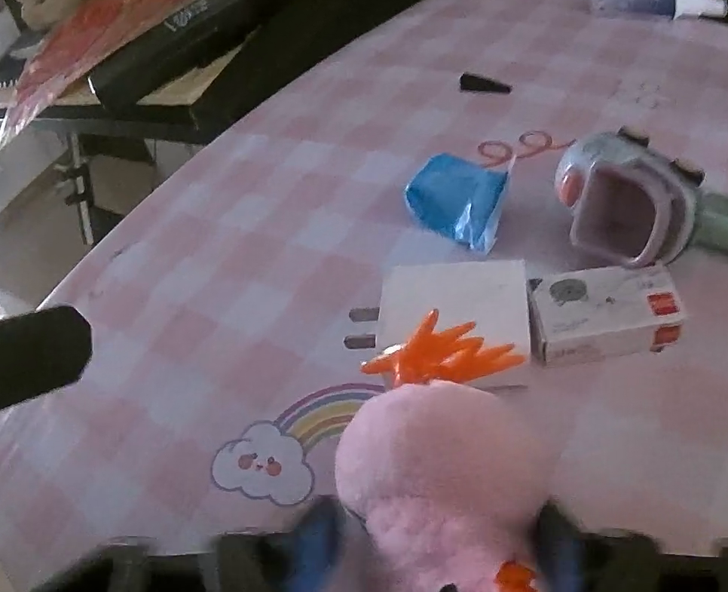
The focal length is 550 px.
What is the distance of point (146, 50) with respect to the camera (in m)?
0.431

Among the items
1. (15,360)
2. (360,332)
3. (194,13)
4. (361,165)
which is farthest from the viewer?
(194,13)

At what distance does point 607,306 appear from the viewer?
18.4 cm

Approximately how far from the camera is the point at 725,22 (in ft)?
1.204

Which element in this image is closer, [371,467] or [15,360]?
[15,360]

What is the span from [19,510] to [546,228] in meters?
0.267

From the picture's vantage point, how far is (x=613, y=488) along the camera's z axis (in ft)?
0.508

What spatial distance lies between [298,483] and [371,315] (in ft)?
0.244

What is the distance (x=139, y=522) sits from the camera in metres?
0.188

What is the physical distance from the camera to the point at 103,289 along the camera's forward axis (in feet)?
0.949

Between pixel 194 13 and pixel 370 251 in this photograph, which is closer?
pixel 370 251

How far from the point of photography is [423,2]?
18.95 inches

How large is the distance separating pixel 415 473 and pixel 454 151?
20.8 centimetres

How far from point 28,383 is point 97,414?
0.140 metres

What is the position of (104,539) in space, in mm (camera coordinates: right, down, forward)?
(-103, 89, 186)

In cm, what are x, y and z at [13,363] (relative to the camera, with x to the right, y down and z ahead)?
(-7.2, 1.1, 9.8)

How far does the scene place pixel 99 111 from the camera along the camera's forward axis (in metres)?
0.499

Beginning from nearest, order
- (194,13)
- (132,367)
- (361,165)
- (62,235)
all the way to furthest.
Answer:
(132,367)
(361,165)
(194,13)
(62,235)

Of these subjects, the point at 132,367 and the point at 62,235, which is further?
the point at 62,235

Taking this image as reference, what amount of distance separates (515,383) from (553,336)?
2.1cm

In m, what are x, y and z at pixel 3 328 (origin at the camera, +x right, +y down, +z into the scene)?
(-0.074, 0.004, 0.099)

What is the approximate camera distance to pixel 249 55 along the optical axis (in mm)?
418

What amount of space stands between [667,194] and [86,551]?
25.4 centimetres
